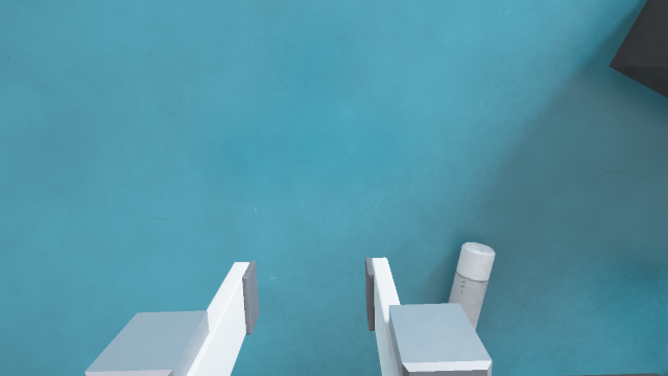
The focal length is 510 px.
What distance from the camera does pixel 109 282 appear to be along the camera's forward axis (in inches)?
8.84

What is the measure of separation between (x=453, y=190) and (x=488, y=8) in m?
0.075

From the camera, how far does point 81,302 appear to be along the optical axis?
0.226 m

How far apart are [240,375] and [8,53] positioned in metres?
0.167

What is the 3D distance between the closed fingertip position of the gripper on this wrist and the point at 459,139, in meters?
0.098

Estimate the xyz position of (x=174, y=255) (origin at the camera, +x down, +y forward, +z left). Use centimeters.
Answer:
(2.9, 22.3, 6.9)

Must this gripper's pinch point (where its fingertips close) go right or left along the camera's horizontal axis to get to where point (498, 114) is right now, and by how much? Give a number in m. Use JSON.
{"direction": "right", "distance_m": 0.075}

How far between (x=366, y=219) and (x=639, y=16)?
5.38 inches

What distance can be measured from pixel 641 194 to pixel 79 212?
0.792ft

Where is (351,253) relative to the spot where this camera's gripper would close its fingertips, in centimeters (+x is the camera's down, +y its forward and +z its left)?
(-0.1, 6.9, -1.4)

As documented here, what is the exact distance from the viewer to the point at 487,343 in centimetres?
23.8

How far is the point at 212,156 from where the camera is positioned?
0.699 ft

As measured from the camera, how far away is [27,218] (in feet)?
0.710

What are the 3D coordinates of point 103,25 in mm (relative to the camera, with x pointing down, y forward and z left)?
(-63, 200, 89)

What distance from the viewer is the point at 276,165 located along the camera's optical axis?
21.5 cm

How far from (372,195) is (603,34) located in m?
0.114

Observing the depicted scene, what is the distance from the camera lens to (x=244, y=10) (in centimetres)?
20.0

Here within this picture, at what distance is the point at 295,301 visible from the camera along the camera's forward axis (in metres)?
0.230

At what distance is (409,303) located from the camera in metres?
0.232

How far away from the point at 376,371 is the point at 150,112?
6.01 inches

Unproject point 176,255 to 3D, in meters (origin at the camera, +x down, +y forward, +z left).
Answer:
(0.029, 0.223, 0.068)
